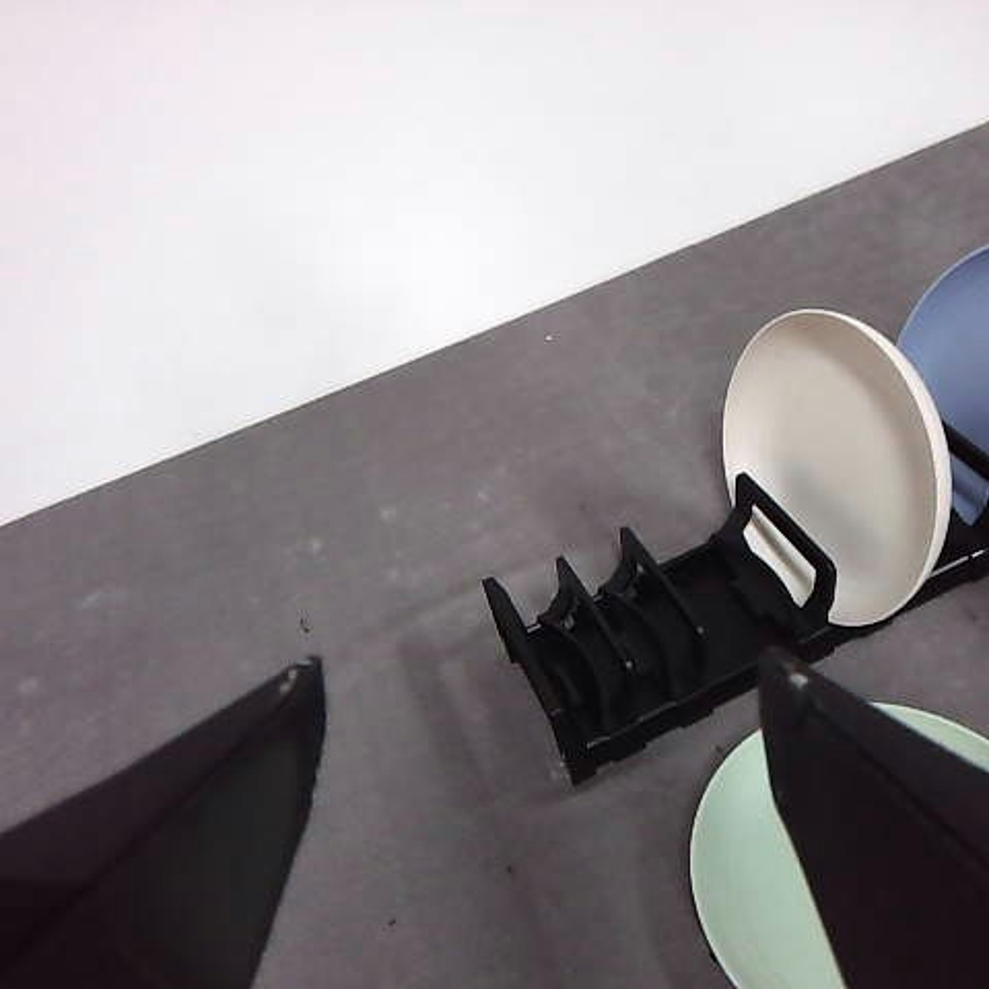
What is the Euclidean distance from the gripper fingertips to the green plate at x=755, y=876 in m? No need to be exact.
~0.44 meters
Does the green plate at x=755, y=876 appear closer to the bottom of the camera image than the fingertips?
yes
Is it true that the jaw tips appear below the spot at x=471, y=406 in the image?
yes
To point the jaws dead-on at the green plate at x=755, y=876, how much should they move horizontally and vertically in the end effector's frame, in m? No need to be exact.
right 0.12 meters, down 0.31 meters
